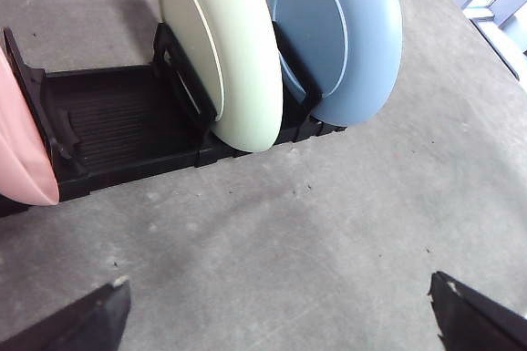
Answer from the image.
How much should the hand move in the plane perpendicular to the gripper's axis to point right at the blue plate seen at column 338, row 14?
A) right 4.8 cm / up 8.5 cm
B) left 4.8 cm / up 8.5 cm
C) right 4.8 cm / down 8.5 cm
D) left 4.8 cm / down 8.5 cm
A
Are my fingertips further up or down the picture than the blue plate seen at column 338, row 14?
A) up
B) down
B
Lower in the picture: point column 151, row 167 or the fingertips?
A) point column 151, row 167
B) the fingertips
B
